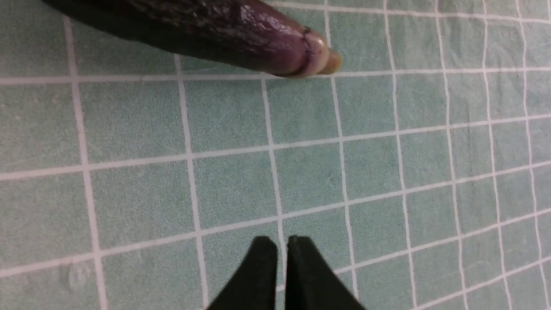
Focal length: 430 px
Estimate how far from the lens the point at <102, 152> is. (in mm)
200 mm.
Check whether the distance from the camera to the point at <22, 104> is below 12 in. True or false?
True.
